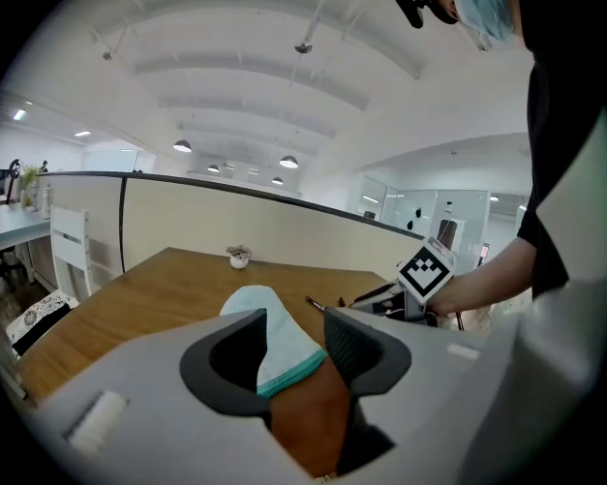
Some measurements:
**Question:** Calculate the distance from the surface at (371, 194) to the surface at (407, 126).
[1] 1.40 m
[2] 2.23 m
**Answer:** 2

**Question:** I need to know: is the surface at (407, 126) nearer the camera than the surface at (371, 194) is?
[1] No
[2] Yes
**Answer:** 2

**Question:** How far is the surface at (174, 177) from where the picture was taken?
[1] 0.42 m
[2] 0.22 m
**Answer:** 1

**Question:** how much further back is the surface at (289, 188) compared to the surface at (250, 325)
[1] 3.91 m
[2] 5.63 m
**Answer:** 2

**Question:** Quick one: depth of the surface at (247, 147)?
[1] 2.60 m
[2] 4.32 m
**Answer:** 2

